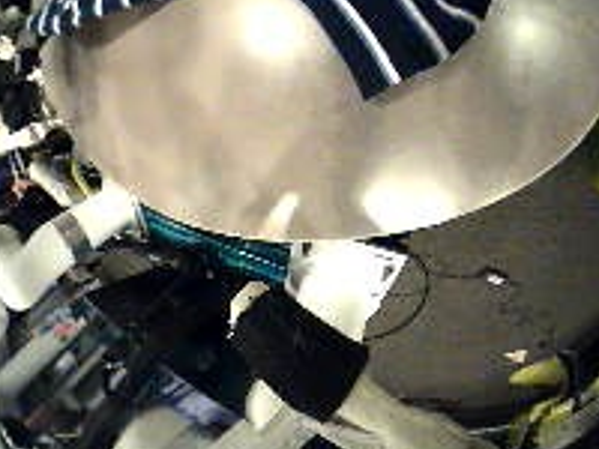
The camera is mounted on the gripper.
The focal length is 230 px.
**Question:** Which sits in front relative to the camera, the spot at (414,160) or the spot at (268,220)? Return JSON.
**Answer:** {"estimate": "spot at (414,160)"}

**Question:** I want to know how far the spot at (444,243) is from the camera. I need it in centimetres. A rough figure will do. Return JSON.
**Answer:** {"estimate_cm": 98}

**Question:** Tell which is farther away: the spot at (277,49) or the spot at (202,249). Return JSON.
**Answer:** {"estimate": "spot at (202,249)"}

